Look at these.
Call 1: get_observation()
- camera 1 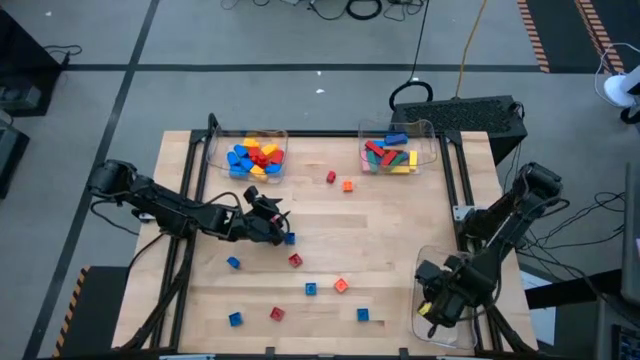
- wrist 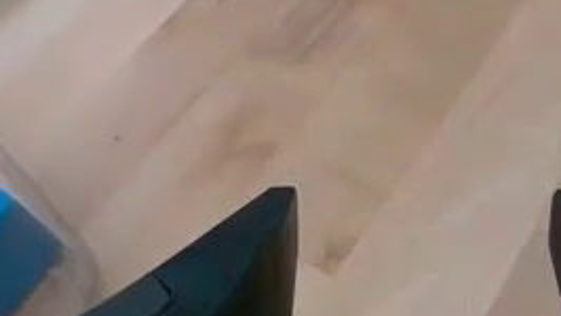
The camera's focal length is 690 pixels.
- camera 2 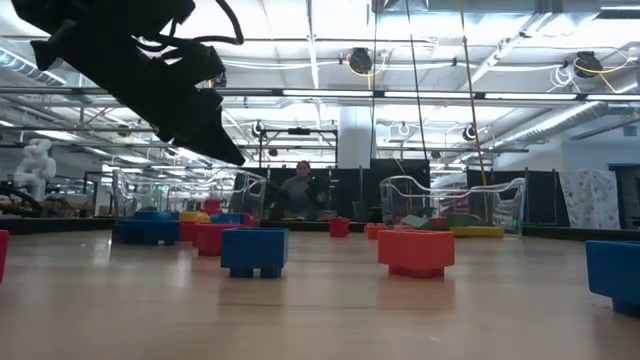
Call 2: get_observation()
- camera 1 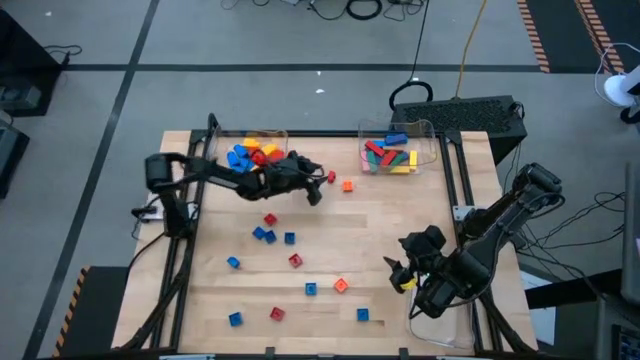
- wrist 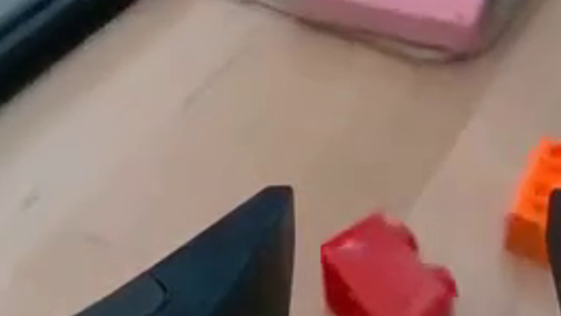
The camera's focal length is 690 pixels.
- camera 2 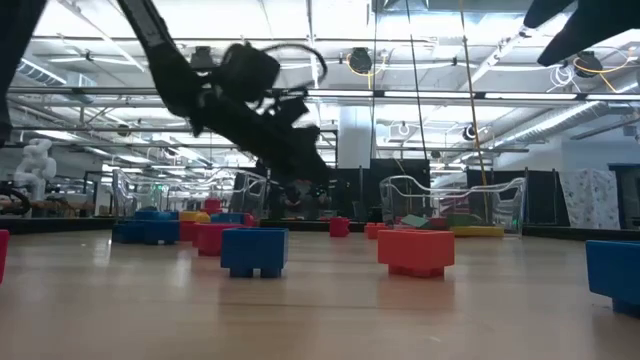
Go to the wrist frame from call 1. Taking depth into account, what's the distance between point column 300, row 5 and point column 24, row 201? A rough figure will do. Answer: 0.13 m
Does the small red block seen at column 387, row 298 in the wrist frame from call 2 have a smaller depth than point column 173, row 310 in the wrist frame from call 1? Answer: nope
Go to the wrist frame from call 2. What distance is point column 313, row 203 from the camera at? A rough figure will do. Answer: 0.23 m
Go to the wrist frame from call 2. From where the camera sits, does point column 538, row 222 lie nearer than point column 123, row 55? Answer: yep
